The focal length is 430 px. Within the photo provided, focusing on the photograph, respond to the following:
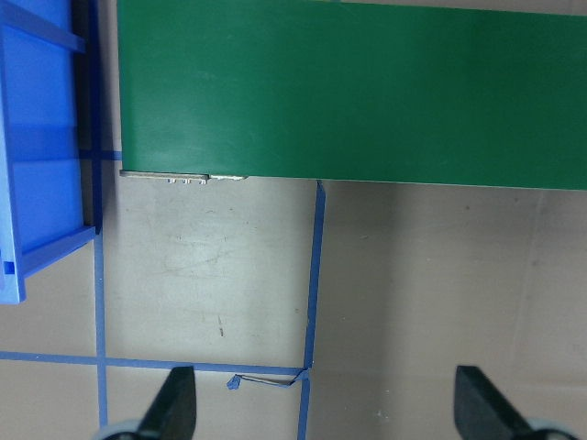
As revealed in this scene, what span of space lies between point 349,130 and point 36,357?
17.32 inches

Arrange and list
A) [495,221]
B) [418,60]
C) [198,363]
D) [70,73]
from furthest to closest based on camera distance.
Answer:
[198,363]
[495,221]
[70,73]
[418,60]

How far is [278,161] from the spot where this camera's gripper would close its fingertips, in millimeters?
248

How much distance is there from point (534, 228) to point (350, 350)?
24.6 centimetres

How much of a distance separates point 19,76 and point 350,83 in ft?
0.881

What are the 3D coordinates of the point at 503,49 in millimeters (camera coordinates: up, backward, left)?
(148, -366, -179)

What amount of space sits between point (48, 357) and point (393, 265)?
412mm

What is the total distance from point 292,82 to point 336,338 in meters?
0.288

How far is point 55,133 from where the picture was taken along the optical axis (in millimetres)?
396

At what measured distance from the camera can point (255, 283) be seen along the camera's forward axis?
1.567 ft

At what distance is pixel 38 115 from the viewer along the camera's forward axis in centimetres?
36.7

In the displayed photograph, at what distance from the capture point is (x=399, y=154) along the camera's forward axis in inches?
14.99

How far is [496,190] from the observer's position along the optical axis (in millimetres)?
459

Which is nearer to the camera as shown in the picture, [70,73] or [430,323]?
[70,73]

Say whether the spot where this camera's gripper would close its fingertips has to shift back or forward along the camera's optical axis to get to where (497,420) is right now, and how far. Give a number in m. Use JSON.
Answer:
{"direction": "back", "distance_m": 0.046}

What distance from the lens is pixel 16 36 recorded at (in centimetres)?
32.7

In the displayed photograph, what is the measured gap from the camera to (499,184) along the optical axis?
0.386 m

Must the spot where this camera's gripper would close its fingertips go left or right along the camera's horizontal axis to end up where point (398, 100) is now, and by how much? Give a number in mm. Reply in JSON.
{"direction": "right", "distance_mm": 77}

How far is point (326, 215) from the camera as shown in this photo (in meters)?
0.463

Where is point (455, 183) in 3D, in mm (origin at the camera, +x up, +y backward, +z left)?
(34, -385, -144)

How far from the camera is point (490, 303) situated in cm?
48.5

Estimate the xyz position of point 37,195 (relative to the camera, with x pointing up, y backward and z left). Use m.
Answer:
(0.023, -0.370, 0.225)

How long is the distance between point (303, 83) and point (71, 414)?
1.532ft

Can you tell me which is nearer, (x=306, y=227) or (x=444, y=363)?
(x=306, y=227)

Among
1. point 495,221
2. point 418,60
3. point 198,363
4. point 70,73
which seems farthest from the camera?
point 198,363

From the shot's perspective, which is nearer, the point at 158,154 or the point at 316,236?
the point at 158,154

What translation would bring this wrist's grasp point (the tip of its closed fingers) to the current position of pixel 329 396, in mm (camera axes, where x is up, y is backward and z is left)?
(-150, -346, -28)
